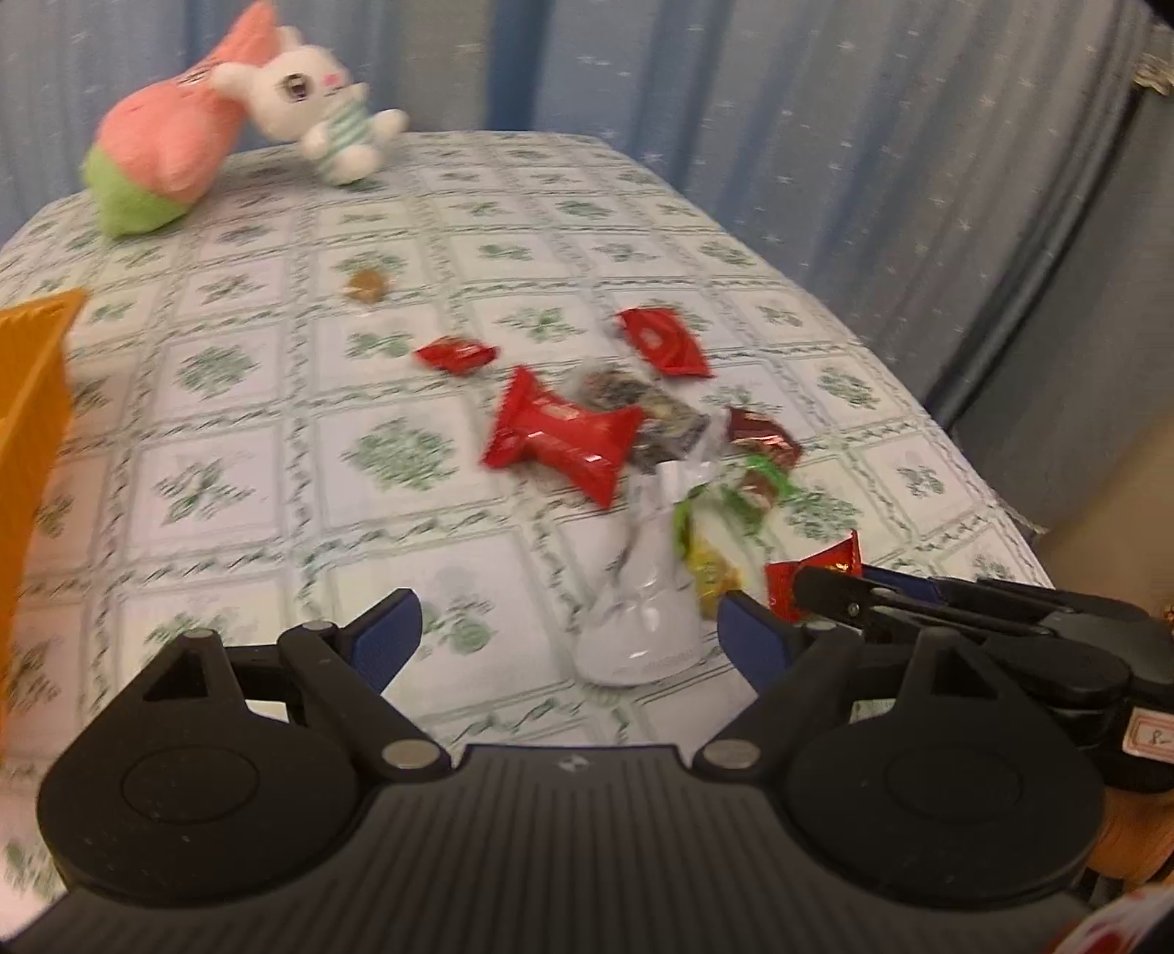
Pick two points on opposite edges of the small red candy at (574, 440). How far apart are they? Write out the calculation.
True size ≈ 6.2 cm
Endpoints: (498, 413), (625, 459)
Size in pixels = sqrt((625 - 498)^2 + (459 - 413)^2) = 135 px
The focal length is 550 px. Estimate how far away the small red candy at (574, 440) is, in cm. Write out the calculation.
Depth = focal length * true size / size in pixels = 550 * 6.2 / 135 = 25.3 cm
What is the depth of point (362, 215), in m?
0.405
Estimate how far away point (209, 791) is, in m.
0.045
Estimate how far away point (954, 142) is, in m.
0.744
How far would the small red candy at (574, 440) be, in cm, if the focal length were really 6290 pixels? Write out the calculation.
Depth = focal length * true size / size in pixels = 6290 * 6.2 / 135 = 288.9 cm
